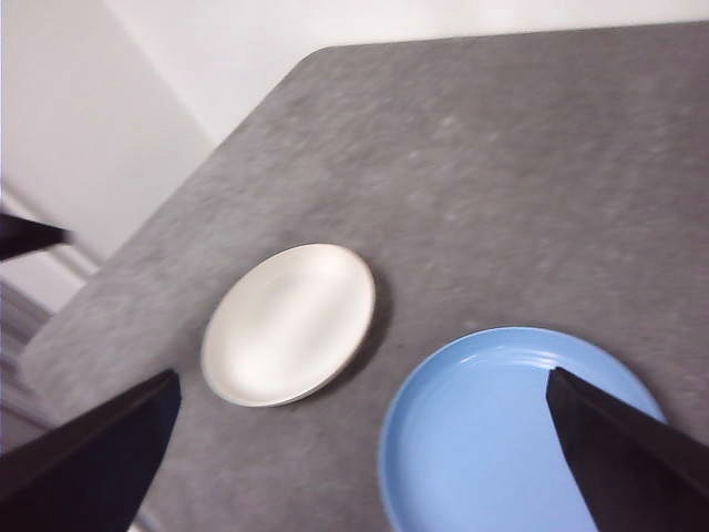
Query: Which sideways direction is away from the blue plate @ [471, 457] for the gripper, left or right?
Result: left
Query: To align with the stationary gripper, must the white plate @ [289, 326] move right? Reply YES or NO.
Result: YES
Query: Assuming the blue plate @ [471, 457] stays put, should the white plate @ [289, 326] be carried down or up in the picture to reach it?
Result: down
